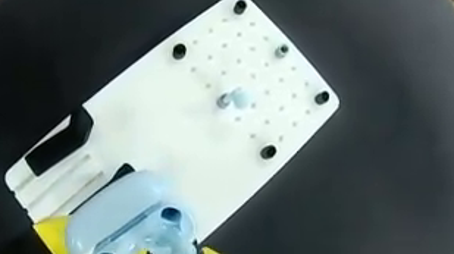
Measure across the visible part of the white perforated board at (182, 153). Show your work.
Physical size ~ 15.8 cm
Endpoints: (116, 78), (233, 212)
Size in the image = sqrt((233 - 116)**2 + (212 - 78)**2) = 178 px
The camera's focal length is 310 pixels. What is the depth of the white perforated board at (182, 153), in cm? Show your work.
Depth = focal length * physical size / size in the image = 310 * 15.8 / 178 = 27.5 cm
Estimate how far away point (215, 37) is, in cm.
28.7
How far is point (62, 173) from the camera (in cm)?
25.5
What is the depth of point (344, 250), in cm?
27.5
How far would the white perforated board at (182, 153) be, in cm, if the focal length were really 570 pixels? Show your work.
Depth = focal length * physical size / size in the image = 570 * 15.8 / 178 = 50.6 cm
